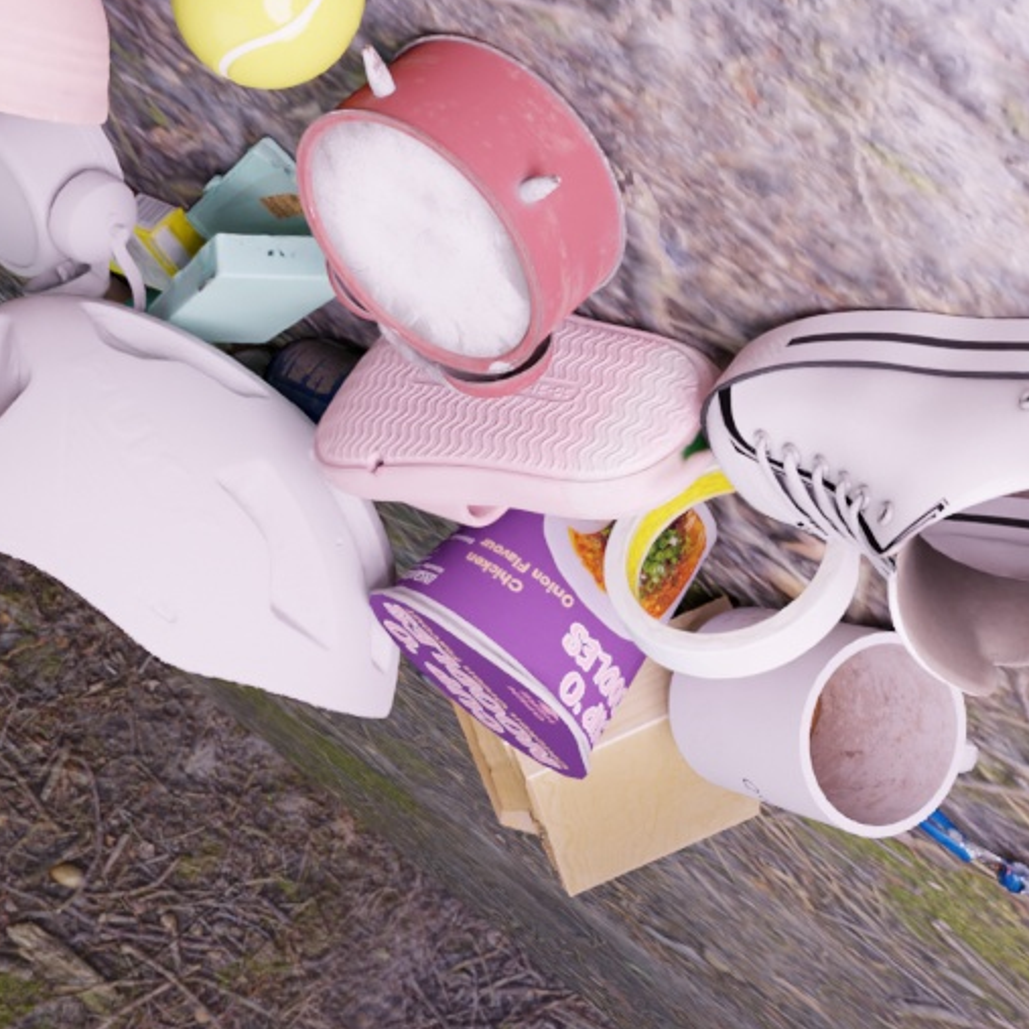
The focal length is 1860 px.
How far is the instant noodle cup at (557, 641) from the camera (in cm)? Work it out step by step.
Opposite edges: (697, 505), (552, 771)
Physical size across the line of sight ~ 13.3 cm
Size in pixels = sqrt((697 - 552)**2 + (771 - 505)**2) = 303 px
Depth = focal length * physical size / size in pixels = 1860 * 13.3 / 303 = 81.6 cm
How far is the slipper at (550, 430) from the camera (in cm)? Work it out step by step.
Opposite edges: (314, 433), (702, 417)
Physical size across the line of sight ~ 15.6 cm
Size in pixels = sqrt((702 - 314)**2 + (433 - 417)**2) = 388 px
Depth = focal length * physical size / size in pixels = 1860 * 15.6 / 388 = 74.8 cm
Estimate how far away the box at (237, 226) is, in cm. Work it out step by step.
Opposite edges: (261, 139), (261, 344)
Physical size across the line of sight ~ 10.0 cm
Size in pixels = 344 - 139 = 205 px
Depth = focal length * physical size / size in pixels = 1860 * 10.0 / 205 = 90.7 cm
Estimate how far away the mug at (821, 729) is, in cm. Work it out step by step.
Opposite edges: (671, 729), (966, 729)
Physical size across the line of sight ~ 12.7 cm
Size in pixels = 966 - 671 = 295 px
Depth = focal length * physical size / size in pixels = 1860 * 12.7 / 295 = 80.1 cm
